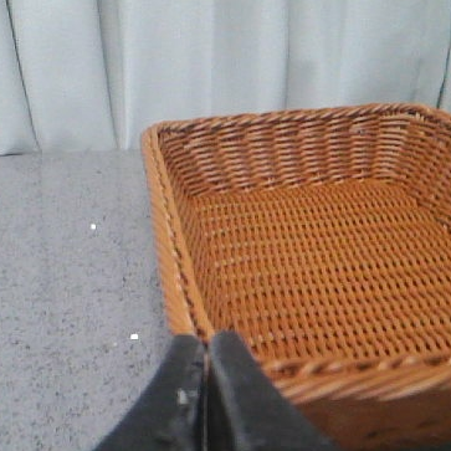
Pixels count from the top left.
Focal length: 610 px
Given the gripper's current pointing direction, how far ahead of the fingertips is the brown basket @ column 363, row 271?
approx. 24.1 centimetres
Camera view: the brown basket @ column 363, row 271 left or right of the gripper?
right
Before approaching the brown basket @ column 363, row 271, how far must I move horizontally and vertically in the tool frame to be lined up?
right by 10.1 centimetres; down by 8.1 centimetres
